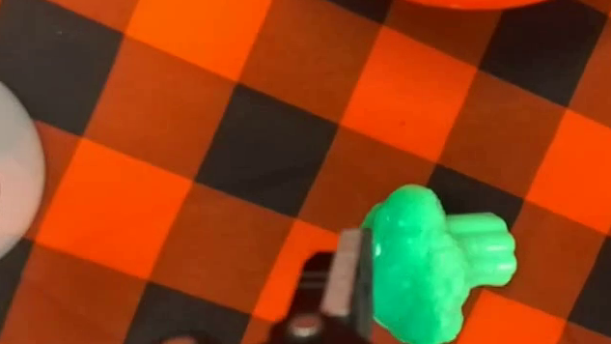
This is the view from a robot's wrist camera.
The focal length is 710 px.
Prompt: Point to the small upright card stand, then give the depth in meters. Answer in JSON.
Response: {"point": null, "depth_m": null}

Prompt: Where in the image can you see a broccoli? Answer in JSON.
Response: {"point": [438, 266]}

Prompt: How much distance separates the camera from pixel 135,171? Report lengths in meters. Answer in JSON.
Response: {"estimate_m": 0.281}

